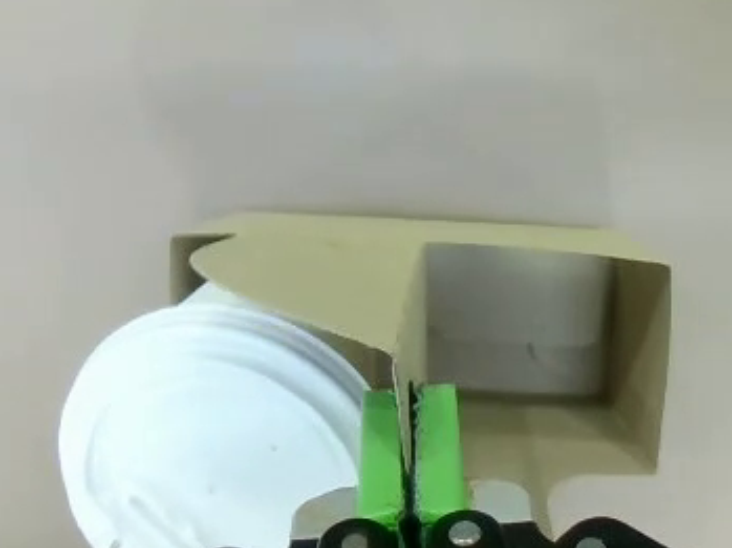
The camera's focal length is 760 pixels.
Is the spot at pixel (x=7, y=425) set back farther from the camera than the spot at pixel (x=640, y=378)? yes
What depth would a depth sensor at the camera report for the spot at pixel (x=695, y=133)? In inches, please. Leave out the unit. 13
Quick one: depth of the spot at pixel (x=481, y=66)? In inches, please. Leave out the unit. 13
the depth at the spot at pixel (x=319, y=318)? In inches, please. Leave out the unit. 7
